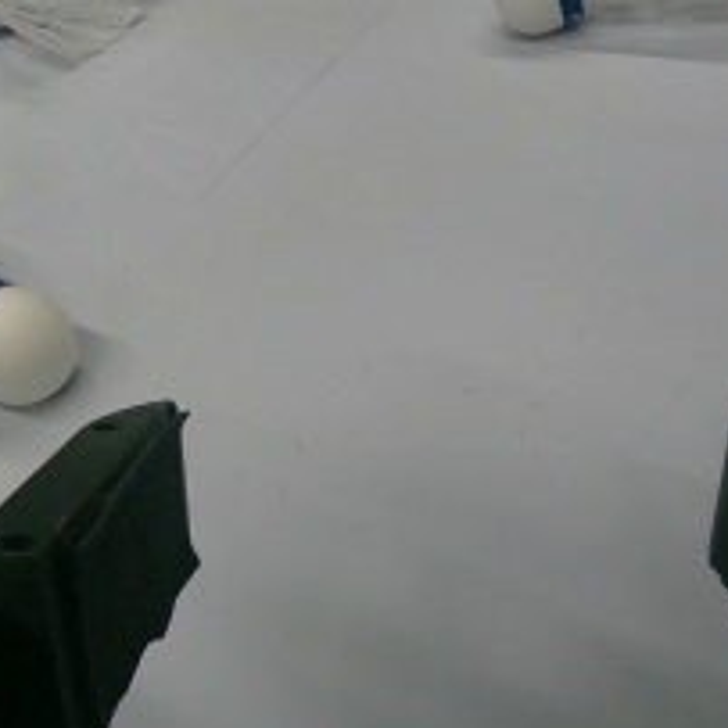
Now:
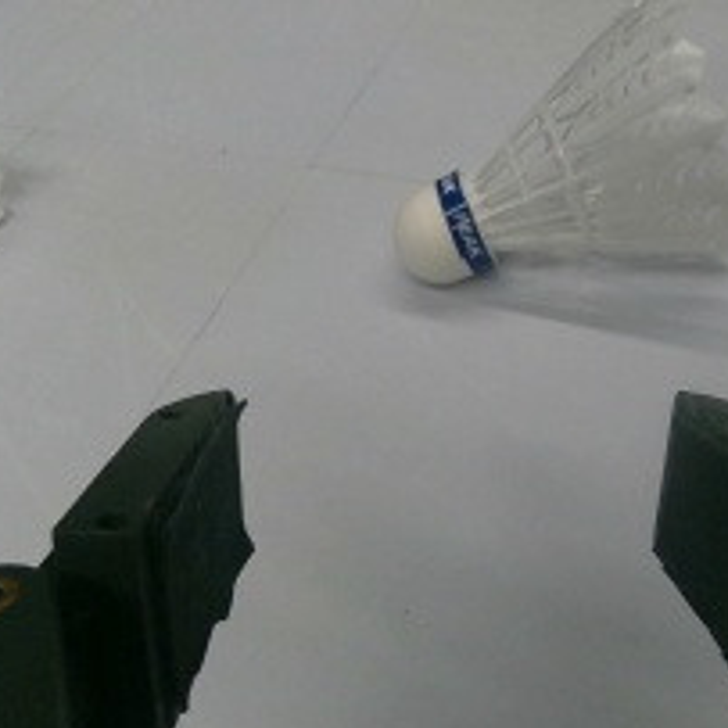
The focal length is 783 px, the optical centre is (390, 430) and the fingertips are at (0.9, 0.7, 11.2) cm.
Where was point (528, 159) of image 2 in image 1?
out of view
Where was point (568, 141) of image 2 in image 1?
out of view
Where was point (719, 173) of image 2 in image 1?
out of view
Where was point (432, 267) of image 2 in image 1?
[530, 8]
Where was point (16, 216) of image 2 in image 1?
[149, 18]
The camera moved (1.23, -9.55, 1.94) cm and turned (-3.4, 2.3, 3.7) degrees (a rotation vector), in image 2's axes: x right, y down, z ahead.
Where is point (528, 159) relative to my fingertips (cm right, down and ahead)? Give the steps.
Same point in image 1: out of view, so can't triangulate
Estimated depth ≈ 18.0 cm
Right of the camera = (x − centre x) × depth / focal length = (528 − 390) × 18.0 / 783 = 3.2 cm
Down from the camera = (y − centre y) × depth / focal length = (159 − 430) × 18.0 / 783 = -6.2 cm
Offset = (right, down, depth) − fingertips = (3.2, -6.2, 18.0) − (0.9, 0.7, 11.2) = (2.3, -6.9, 6.8) cm
Between the fingers? no
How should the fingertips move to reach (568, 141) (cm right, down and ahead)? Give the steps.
Same point in image 1: out of view, so can't triangulate
Estimated depth ≈ 17.3 cm
Right of the camera = (x − centre x) × depth / focal length = (568 − 390) × 17.3 / 783 = 3.9 cm
Down from the camera = (y − centre y) × depth / focal length = (141 − 430) × 17.3 / 783 = -6.4 cm
Offset = (right, down, depth) − fingertips = (3.9, -6.4, 17.3) − (0.9, 0.7, 11.2) = (3.0, -7.1, 6.1) cm
Between the fingers? no
